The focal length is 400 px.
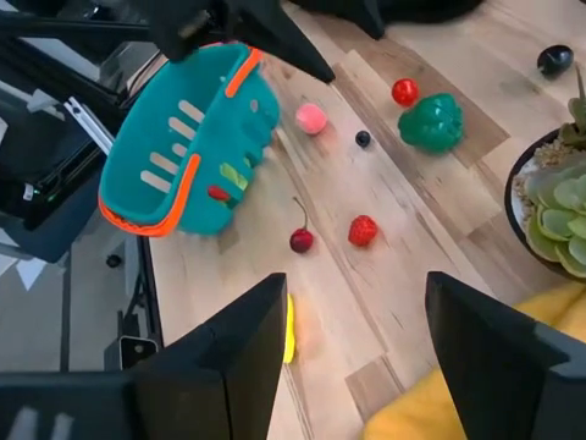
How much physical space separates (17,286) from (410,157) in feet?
10.635

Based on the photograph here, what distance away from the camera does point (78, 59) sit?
3.441 meters

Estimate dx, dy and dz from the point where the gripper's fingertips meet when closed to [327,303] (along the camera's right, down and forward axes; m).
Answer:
(0.012, 0.055, 0.240)

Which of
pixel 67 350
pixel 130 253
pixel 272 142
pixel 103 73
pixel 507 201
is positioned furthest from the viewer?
pixel 103 73

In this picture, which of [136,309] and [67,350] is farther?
[67,350]

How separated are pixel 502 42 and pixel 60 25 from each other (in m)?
0.559

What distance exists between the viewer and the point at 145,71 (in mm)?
778

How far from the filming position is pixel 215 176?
0.412 meters

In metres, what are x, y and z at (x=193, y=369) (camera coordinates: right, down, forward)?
(-0.014, 0.022, 0.059)

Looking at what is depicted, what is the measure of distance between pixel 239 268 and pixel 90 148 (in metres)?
0.490

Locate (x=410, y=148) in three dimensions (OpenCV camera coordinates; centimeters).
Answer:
(11.0, -6.6, 36.1)

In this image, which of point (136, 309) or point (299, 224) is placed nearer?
point (299, 224)

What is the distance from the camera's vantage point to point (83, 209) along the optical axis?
4.896 ft

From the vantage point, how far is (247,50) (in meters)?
0.412

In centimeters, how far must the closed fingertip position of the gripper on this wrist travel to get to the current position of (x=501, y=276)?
21.4

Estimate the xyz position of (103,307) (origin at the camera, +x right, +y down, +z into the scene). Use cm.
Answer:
(-99.3, 45.9, 214.9)

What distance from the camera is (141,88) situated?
712 mm

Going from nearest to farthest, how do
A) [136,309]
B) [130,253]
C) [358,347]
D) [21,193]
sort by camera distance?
[358,347] → [136,309] → [21,193] → [130,253]

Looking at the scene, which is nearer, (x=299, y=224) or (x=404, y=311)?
(x=404, y=311)

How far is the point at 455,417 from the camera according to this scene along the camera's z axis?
0.244 metres

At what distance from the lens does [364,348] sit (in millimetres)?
313

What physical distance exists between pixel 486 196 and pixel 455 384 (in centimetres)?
25.5

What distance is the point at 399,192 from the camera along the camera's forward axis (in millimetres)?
350

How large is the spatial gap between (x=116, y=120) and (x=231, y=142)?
35.7 cm

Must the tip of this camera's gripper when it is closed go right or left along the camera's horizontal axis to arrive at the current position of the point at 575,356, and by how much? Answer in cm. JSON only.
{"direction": "right", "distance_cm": 2.5}

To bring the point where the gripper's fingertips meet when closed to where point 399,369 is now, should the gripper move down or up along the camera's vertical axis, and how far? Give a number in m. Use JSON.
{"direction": "down", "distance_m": 0.094}

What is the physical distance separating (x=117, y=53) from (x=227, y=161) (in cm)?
377.0
